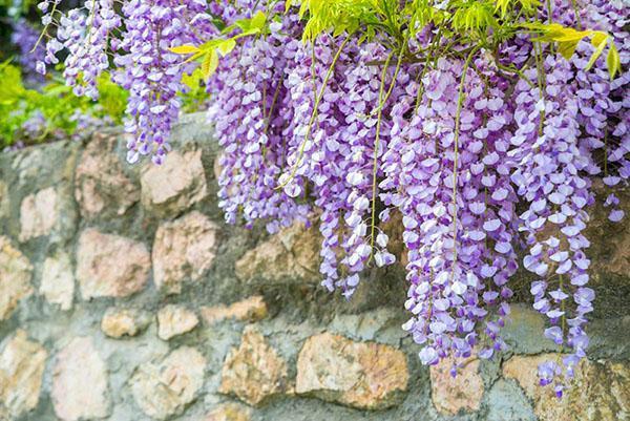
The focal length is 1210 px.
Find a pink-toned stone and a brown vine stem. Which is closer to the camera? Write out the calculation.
Pink-toned stone: at (352, 372), depth ≈ 232.3 cm
Brown vine stem: at (314, 114), depth ≈ 197.7 cm
Compare the depths: 197.7 < 232.3
Answer: brown vine stem
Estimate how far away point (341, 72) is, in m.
2.054
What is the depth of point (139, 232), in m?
2.710
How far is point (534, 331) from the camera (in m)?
2.117
